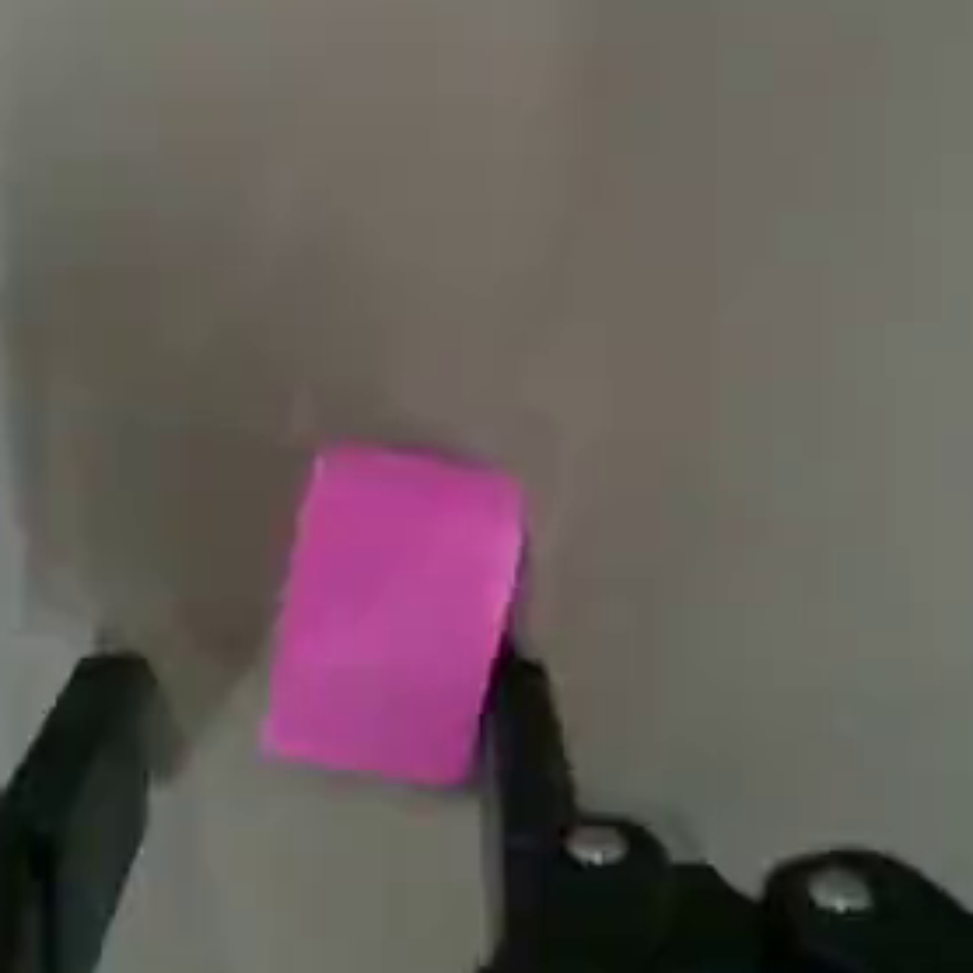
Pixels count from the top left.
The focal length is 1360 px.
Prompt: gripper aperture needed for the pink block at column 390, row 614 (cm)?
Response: About 2.3 centimetres.

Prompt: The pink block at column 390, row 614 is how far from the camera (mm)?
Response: About 142 millimetres.

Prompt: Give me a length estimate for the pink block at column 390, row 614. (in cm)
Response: close to 3.5 centimetres

